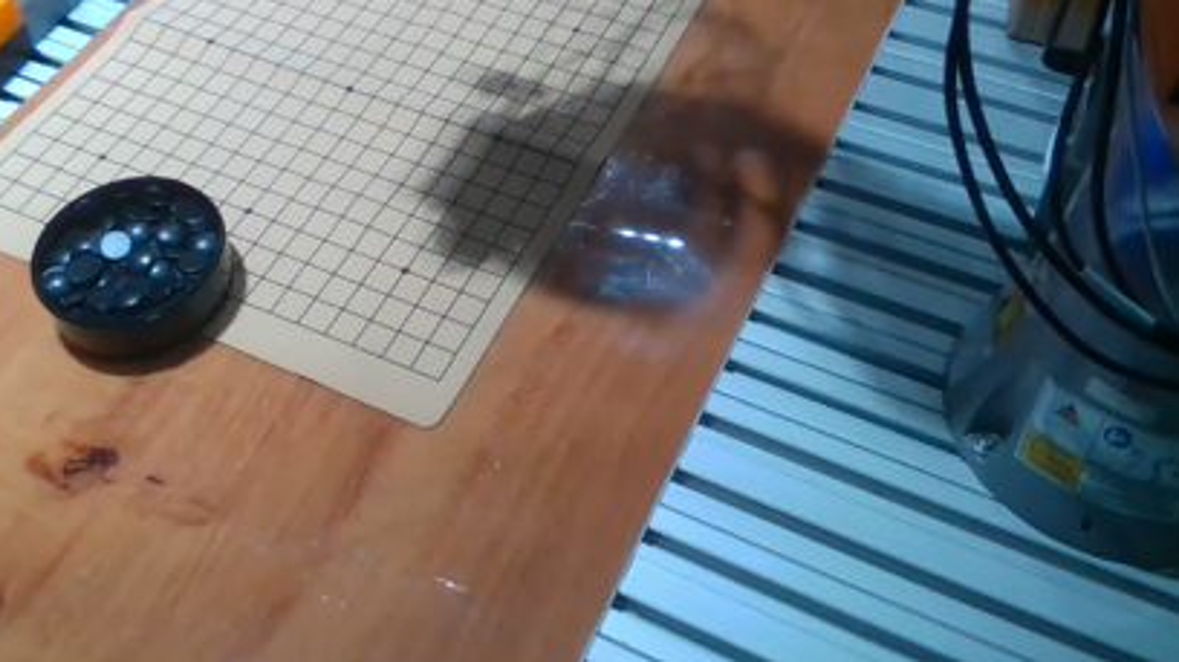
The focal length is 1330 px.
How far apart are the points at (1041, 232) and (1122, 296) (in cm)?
6.2
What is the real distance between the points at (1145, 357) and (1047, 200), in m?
0.099
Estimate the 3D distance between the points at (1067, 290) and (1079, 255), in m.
0.020
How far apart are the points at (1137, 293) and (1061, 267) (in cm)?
4.2
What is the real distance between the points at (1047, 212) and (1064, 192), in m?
0.015
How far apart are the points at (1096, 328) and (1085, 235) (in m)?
0.048
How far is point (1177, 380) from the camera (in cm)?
67.2
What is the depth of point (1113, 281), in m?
0.675
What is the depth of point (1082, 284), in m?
0.688
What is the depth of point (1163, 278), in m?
0.663
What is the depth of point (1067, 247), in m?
0.698
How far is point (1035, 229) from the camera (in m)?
0.727
